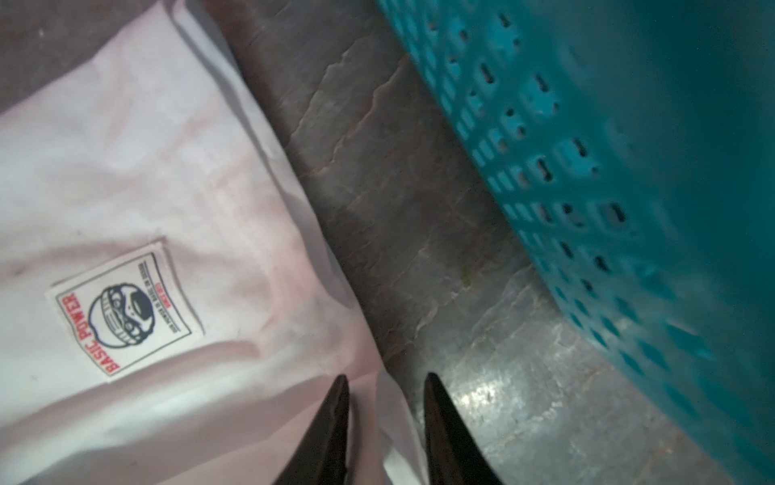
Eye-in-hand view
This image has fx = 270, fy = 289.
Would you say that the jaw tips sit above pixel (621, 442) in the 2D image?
yes
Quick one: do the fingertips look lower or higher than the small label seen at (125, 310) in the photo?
lower
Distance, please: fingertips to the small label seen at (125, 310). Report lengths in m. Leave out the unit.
0.097
